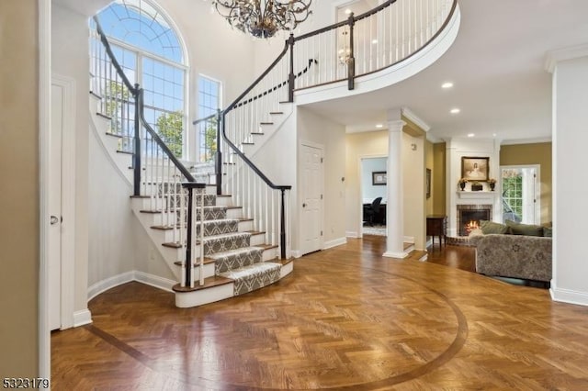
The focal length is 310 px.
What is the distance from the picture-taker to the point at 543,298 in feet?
11.5

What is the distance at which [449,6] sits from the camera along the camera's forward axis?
3.40 metres

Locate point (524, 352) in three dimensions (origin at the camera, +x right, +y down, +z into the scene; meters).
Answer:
(1.69, 1.16, 2.30)

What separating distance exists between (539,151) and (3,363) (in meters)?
11.3

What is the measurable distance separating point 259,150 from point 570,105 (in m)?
4.45

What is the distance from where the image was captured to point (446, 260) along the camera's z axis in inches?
239

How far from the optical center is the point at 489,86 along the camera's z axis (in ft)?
14.5

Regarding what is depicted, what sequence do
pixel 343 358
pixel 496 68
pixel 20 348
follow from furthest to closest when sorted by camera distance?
pixel 496 68 → pixel 343 358 → pixel 20 348

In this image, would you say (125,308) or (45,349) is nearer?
(45,349)

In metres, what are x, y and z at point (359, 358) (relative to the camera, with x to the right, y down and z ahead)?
(0.46, 1.15, 2.21)

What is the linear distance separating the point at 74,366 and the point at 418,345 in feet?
7.98

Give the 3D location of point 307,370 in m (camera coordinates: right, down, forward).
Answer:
(0.09, 1.16, 2.06)

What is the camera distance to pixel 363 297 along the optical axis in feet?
11.4

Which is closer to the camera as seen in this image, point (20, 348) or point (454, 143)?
point (20, 348)

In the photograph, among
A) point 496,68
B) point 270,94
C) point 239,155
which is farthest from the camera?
point 270,94

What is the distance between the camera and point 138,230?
158 inches

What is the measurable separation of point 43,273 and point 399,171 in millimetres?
5186

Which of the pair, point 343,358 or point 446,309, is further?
point 446,309

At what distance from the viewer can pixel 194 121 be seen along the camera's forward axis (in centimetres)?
673

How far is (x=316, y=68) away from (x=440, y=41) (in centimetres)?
362

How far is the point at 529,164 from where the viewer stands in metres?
8.94

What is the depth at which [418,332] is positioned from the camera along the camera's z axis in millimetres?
2621

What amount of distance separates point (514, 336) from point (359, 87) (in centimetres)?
370
